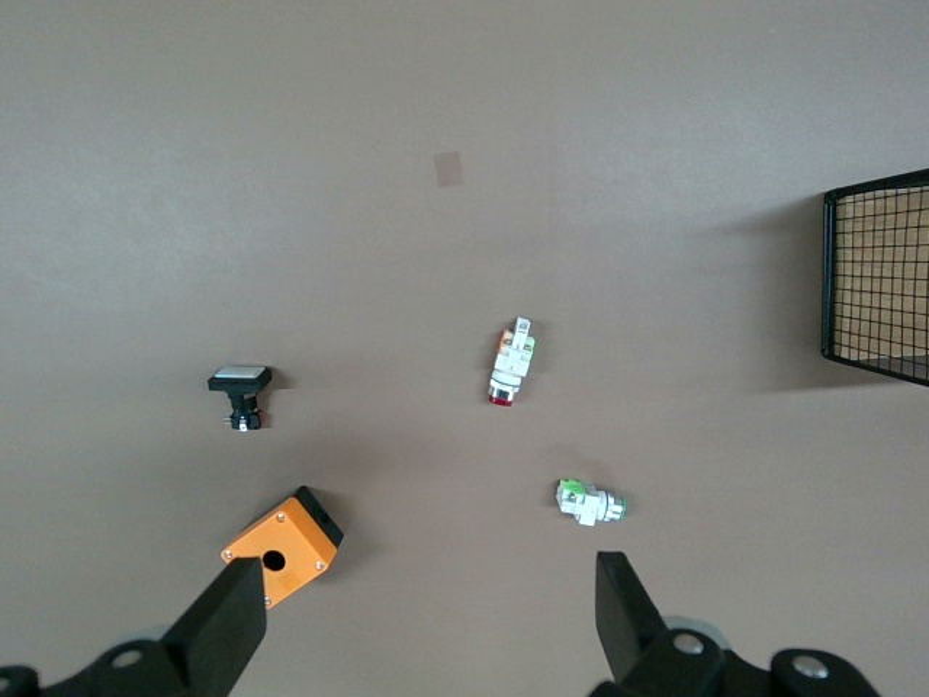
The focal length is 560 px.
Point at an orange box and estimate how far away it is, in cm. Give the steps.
Location: (285, 545)
Endpoints: (260, 517), (309, 582)
Apparent size = √((309 − 260)² + (582 − 517)²) = 81 px
Actual size ≈ 7.6 cm
Depth = focal length × actual size ÷ apparent size = 560 × 7.6 ÷ 81 = 52.5 cm
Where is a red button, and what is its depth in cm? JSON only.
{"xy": [508, 363], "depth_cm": 52.1}
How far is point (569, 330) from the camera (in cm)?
54.2
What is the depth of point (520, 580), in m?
0.590
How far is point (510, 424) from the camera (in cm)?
56.1
